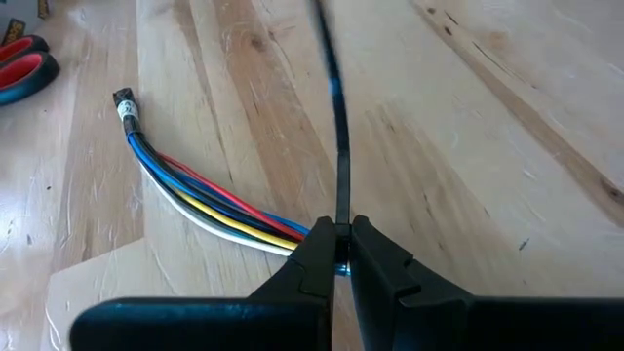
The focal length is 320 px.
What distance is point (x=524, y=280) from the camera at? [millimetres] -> about 100 mm
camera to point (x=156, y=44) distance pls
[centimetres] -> about 21.9 cm
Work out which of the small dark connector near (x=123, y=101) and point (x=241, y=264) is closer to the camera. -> point (x=241, y=264)
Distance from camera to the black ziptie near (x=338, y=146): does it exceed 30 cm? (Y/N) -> N
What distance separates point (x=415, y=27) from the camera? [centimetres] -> about 17.4 cm
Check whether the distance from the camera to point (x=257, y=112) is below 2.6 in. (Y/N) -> N
